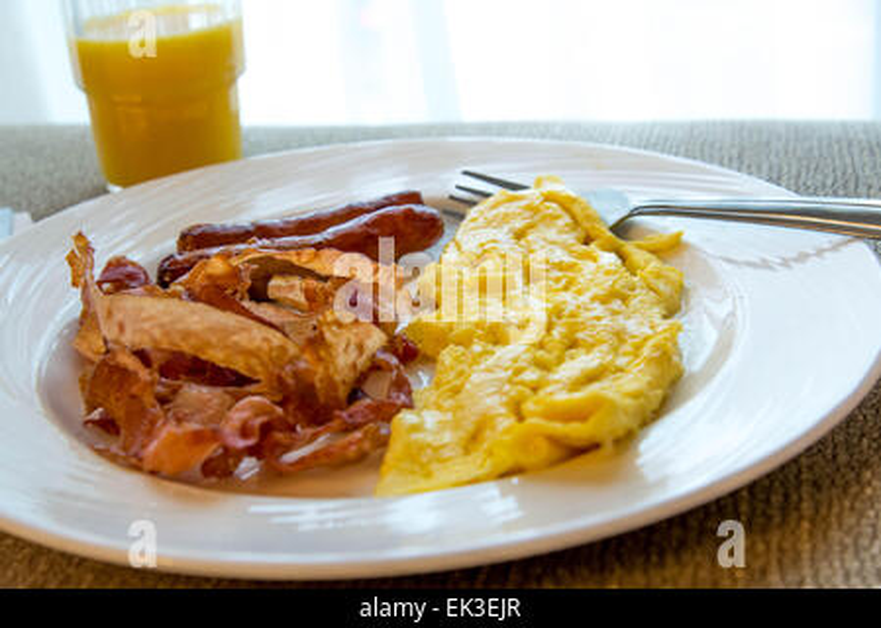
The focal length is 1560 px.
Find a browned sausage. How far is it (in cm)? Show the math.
Location: (338, 238)
Opposite edges: (159, 265), (442, 222)
Size in the image = √((442 - 159)² + (265 - 222)²) = 286 px
True size ≈ 9.5 cm
Distance = focal length · true size / size in the image = 1560 · 9.5 / 286 = 51.8 cm
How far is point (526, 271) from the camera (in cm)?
50.0
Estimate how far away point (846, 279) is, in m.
0.447
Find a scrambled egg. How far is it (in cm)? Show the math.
Location: (534, 342)
Opposite edges: (409, 491), (656, 236)
Size in the image = √((656 - 409)² + (491 - 236)²) = 355 px
True size ≈ 10.2 cm
Distance = focal length · true size / size in the image = 1560 · 10.2 / 355 = 44.8 cm
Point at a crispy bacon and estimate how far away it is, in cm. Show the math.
Location: (238, 362)
Opposite edges: (77, 346), (407, 377)
Size in the image = √((407 - 77)² + (377 - 346)²) = 331 px
True size ≈ 9.1 cm
Distance = focal length · true size / size in the image = 1560 · 9.1 / 331 = 42.9 cm
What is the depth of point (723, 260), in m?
0.486
